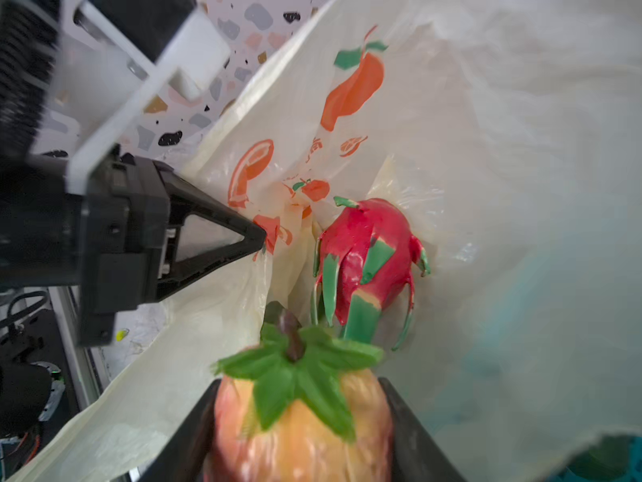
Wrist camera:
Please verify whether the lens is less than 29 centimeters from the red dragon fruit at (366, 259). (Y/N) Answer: Y.
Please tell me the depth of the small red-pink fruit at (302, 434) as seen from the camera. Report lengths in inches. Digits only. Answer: 2.4
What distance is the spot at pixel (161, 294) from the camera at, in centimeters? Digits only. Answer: 14.4
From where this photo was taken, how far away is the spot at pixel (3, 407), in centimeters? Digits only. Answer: 22.0
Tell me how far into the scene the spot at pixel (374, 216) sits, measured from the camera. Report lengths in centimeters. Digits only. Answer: 24.8
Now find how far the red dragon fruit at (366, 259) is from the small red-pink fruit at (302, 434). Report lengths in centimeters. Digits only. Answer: 17.9
